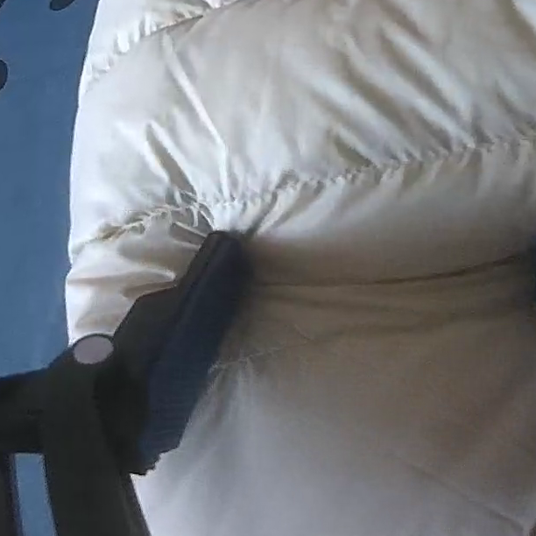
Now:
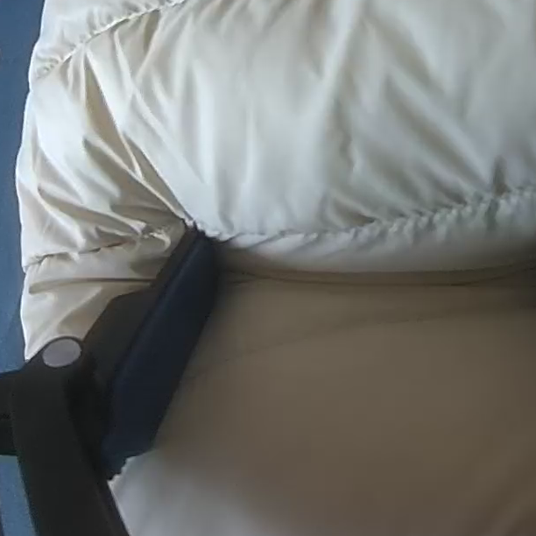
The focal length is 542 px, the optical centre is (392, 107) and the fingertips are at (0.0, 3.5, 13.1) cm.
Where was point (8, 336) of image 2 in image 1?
[51, 337]
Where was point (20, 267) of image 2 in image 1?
[65, 267]
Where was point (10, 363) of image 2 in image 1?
[46, 361]
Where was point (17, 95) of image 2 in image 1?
[40, 109]
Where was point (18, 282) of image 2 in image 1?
[59, 285]
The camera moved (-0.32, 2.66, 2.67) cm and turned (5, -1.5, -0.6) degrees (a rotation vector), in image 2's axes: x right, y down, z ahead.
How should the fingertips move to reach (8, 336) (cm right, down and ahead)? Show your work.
Match in image 1: (51, 337)
Lens distortion: noticeable, but triangulation still works here
Corrected for the turn = (51, 337) rotated by (-5, 1.5, 0.6) degrees = (54, 387)
Shift in y = 387 - 336 = 51 px
Pixels from centre = 387 - 107 = 280 px
Depth = (focal length * move down - pixels from centre * move ahead) / shift = (542 * 2.66 - 280 * 2.67) / 51 = (1441.72 - 747.6) / 51 = 694.12 / 51 = 13.6 cm
Right of the camera: about -13.0 cm
Down from the camera: about 7.8 cm
From the fingertips = (right, down, depth) - fingertips = (-13.0, 7.8, 13.6) - (0.0, 3.5, 13.1) = (-13.0, 4.3, 0.5) cm
Between the fingers? no
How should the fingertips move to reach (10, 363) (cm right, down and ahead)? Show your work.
Match in image 1: (46, 361)
Lens distortion: noticeable, but triangulation still works here
Corrected for the turn = (46, 361) rotated by (-5, 1.5, 0.6) degrees = (47, 413)
Shift in y = 413 - 363 = 50 px
Pixels from centre = 413 - 107 = 306 px
Depth = (focal length * move down - pixels from centre * move ahead) / shift = (542 * 2.66 - 306 * 2.67) / 50 = (1441.72 - 817.02) / 50 = 624.7 / 50 = 12.5 cm
Right of the camera: about -12.1 cm
Down from the camera: about 8.1 cm
From the fingertips = (right, down, depth) - fingertips = (-12.1, 8.1, 12.5) - (0.0, 3.5, 13.1) = (-12.1, 4.6, -0.6) cm
Between the fingers? no
